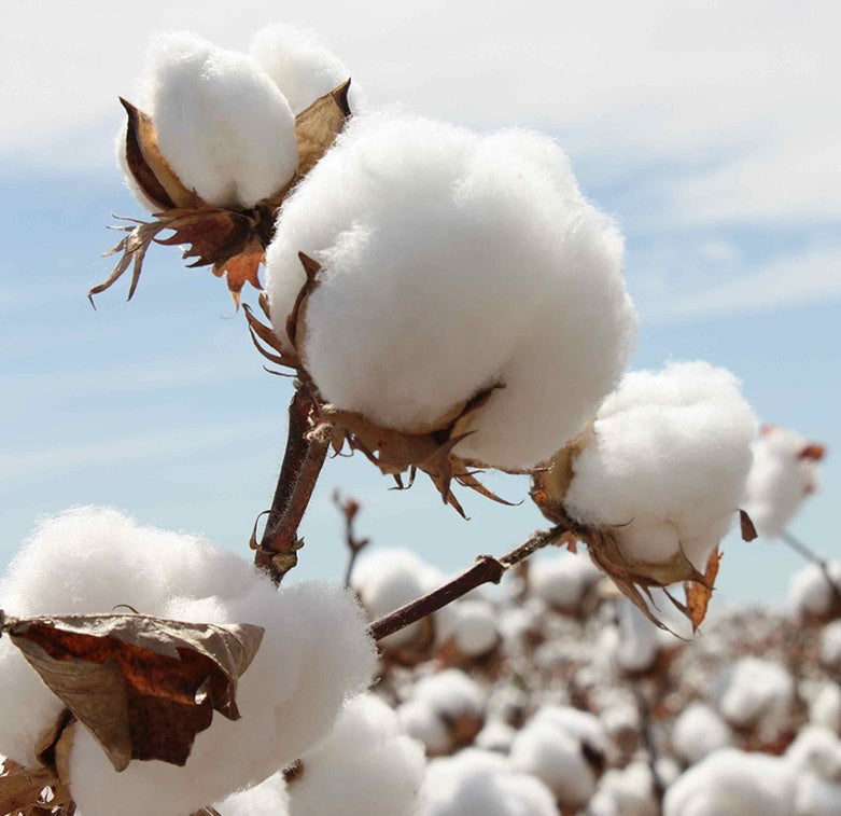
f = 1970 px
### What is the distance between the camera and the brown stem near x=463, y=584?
Approx. 53.0 centimeters.

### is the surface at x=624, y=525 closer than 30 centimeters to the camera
No.

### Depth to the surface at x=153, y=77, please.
Approx. 53.4 centimeters.

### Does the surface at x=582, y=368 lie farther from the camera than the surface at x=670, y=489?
No.

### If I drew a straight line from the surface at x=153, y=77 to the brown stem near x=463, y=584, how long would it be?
Approx. 16.1 centimeters.

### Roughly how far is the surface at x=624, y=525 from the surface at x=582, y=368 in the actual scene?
Approx. 9.6 centimeters.

